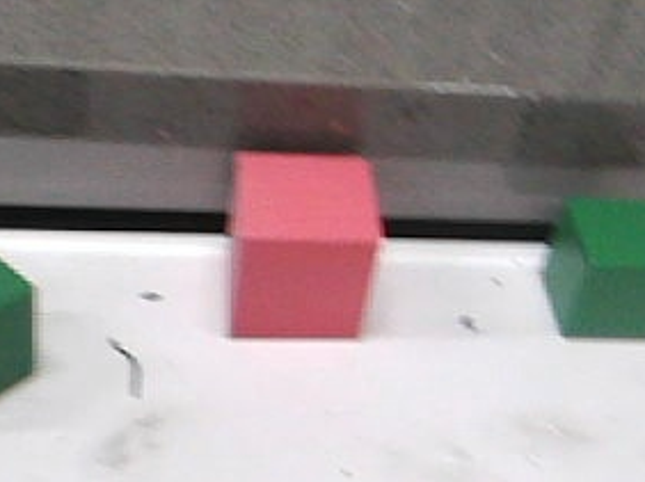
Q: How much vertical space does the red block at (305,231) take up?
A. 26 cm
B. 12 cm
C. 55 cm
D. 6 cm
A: D. 6 cm
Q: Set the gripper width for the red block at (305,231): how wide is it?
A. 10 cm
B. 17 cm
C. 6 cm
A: C. 6 cm
